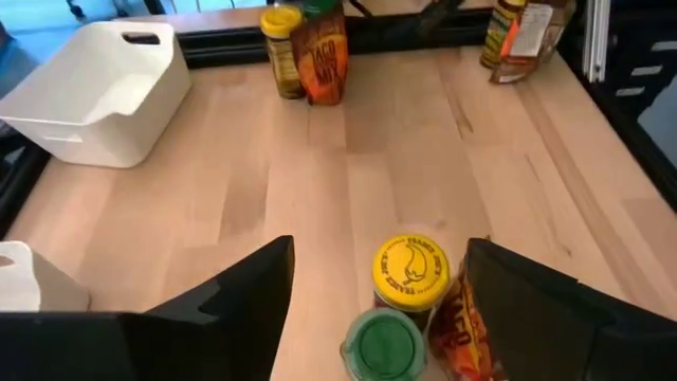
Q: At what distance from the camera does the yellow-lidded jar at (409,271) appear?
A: The yellow-lidded jar at (409,271) sits about 21.1 cm away.
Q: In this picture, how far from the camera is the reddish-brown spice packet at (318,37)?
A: It's about 39.1 cm away.
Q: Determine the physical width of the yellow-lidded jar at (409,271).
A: My estimate is 4.7 cm.
